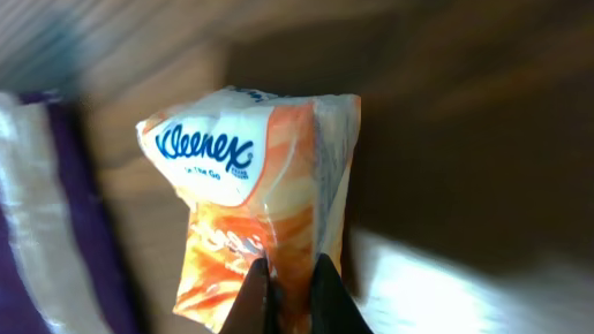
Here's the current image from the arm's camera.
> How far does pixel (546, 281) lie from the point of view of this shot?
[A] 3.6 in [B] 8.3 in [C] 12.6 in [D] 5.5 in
A
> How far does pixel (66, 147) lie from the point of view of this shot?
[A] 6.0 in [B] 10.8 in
A
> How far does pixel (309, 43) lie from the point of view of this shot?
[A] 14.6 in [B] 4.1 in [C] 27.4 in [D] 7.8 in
B
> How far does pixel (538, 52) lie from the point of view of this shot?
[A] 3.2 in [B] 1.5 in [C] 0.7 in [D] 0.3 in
A
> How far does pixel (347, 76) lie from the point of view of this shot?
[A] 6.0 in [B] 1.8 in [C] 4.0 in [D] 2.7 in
C
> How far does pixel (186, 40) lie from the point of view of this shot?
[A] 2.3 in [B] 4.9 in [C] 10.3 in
B
